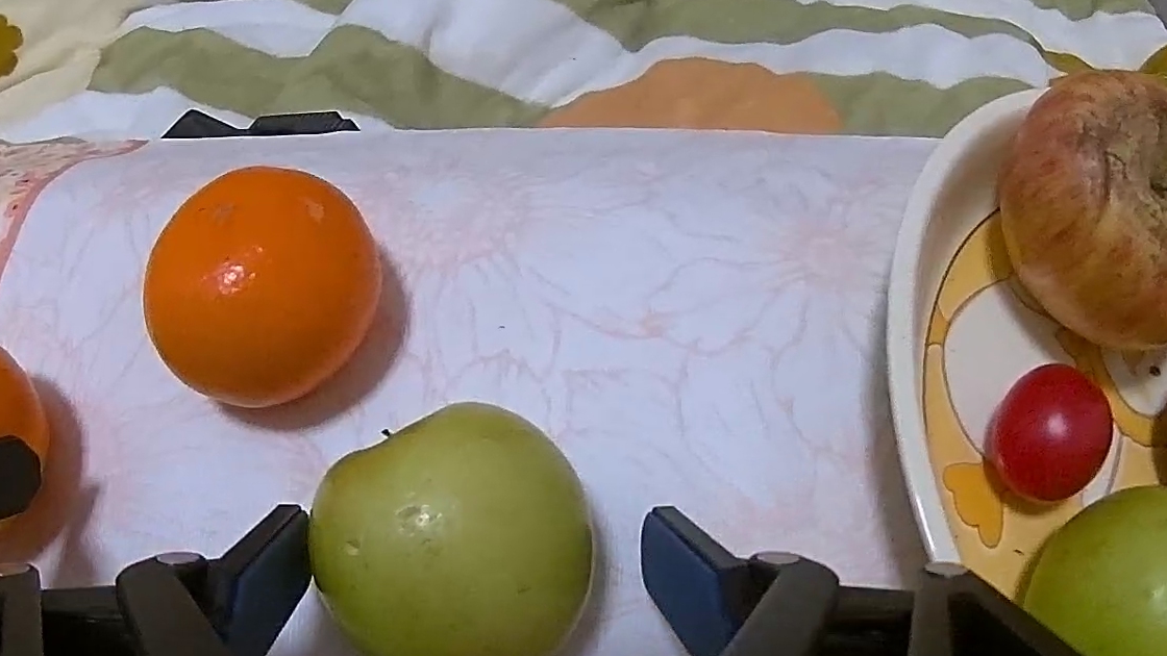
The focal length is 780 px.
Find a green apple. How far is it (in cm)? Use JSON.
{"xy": [451, 534], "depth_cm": 12.8}
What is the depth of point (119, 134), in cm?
49.3
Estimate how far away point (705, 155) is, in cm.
22.6
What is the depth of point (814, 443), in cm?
17.2
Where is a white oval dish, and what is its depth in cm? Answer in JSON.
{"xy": [967, 332], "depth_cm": 17.3}
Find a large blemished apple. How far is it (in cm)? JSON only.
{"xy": [1117, 186], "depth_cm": 12.8}
